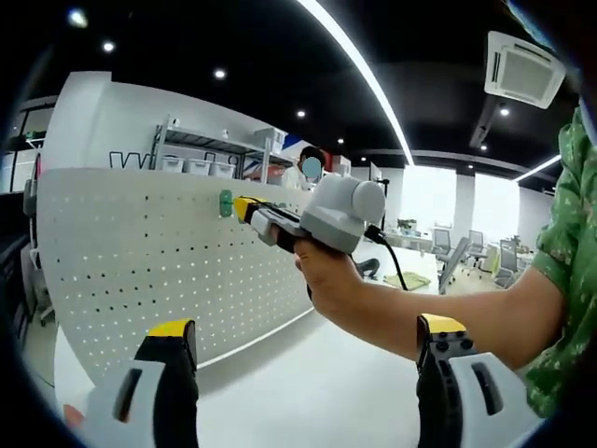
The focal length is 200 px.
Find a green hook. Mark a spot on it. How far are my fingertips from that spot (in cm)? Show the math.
Where the fingertips would meet: pixel (299, 304), depth ≈ 12.4 cm
Green hook: pixel (225, 203), depth ≈ 30.0 cm
Forward = object depth − fingertip depth = 30.0 − 12.4 = 17.6 cm
Right of the fingertips ≈ -12.4 cm
Down from the fingertips ≈ -9.2 cm
Distance = √(forward² + right² + down²) = √(17.6² + (-12.4)² + (-9.2)²) = 23.4 cm
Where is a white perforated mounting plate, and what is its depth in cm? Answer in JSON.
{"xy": [140, 252], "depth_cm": 20.7}
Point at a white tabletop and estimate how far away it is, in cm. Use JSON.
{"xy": [308, 393], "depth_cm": 27.7}
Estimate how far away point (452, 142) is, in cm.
323.5
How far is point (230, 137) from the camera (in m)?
2.766
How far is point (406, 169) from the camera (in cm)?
504.7
